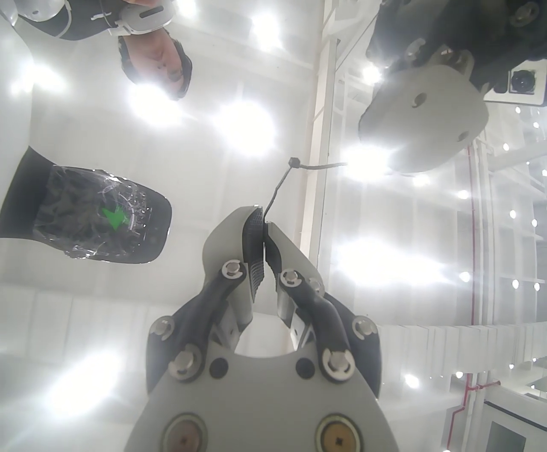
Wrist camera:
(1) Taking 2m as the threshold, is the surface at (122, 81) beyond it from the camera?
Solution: Yes
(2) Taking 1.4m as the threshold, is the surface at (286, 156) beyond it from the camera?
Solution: Yes
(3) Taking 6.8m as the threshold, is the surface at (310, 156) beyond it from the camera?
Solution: No
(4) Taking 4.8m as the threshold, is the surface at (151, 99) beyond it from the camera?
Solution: No
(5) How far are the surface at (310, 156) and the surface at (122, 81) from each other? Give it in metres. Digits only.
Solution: 2.57
